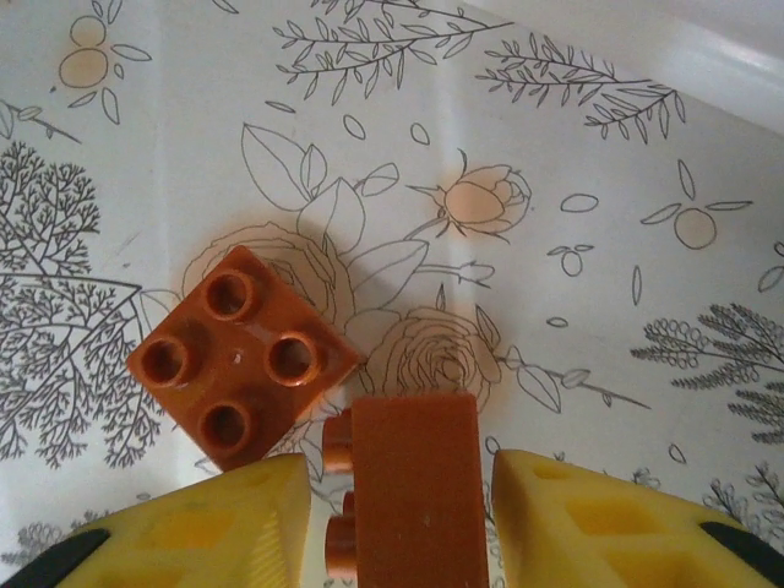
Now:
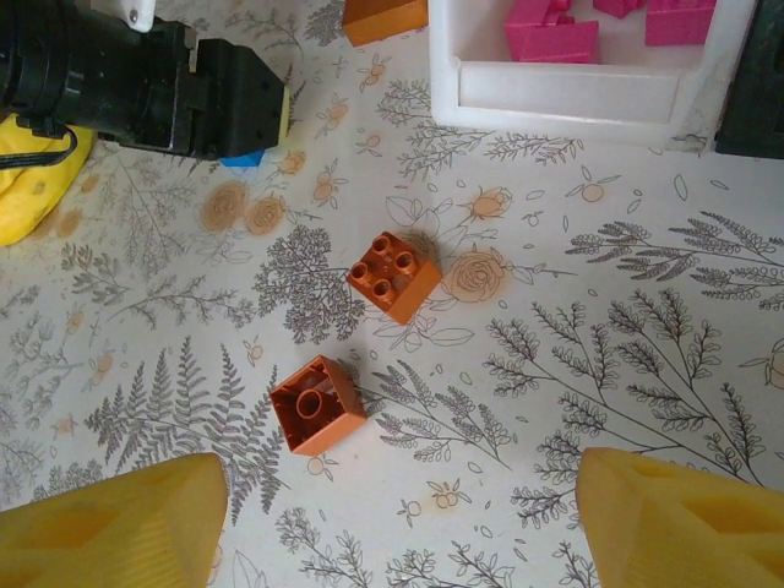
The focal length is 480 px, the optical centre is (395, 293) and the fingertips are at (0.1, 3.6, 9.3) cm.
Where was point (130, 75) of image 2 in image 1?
out of view
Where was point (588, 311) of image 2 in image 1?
[665, 494]
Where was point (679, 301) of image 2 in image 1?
out of view
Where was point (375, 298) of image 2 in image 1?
[205, 448]
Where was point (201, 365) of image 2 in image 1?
out of view
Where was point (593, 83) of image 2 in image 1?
out of view
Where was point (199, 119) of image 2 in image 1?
out of view
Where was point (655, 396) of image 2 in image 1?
out of view
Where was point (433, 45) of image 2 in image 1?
out of view
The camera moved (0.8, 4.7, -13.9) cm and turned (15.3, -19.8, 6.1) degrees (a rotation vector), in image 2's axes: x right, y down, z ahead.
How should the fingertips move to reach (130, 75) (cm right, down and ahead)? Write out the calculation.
Match in image 1: out of view, so can't triangulate
Estimated depth ≈ 23.2 cm
Right of the camera ≈ -13.0 cm
Down from the camera ≈ -10.7 cm
Offset = (right, down, depth) - fingertips = (-13.0, -10.7, 23.2) - (0.1, 3.6, 9.3) = (-13.1, -14.3, 13.9) cm
Is that point where the fingertips would close? no
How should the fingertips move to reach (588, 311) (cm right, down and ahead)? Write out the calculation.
Match in image 1: (665, 494)
Lens distortion: small
Corrected for the turn = (665, 494) rotated by (-15.3, 19.8, -6.1) degrees = (1101, 732)
Disparity in x = 1101 - 588 = 513 px
Pixels from centre = 1101 - 395 = 706 px
Depth = (focal length * move right - pixels from centre * move ahead) / disparity = (480 * 0.8 - 706 * (-13.9)) / 513 = (384 - (-9813.4)) / 513 = 10197.4 / 513 = 19.9 cm
Right of the camera = (x - centre x) * depth / focal length = (588 - 395) * 19.9 / 480 = 8.0 cm
Down from the camera = (y - centre y) * depth / focal length = (311 - 293) * 19.9 / 480 = 0.7 cm
Offset = (right, down, depth) - fingertips = (8.0, 0.7, 19.9) - (0.1, 3.6, 9.3) = (7.9, -2.9, 10.6) cm
Is that point where the fingertips would close? no
